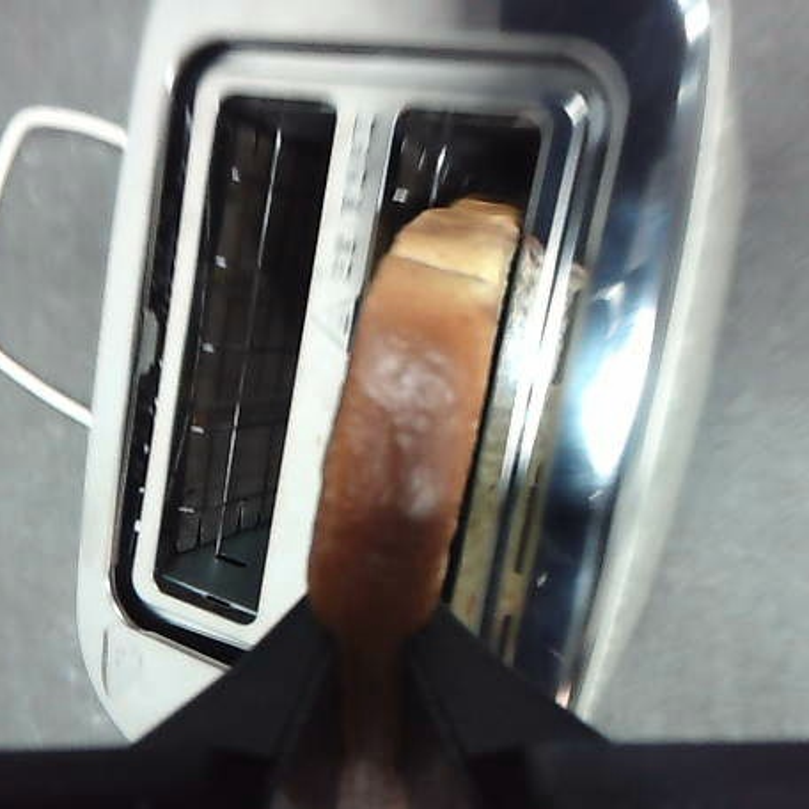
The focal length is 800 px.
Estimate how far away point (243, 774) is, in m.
0.063
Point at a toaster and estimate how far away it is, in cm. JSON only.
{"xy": [297, 128], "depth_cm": 23.0}
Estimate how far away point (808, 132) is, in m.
0.310
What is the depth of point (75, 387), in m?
0.490
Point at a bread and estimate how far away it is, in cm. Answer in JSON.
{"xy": [403, 435], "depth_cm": 9.4}
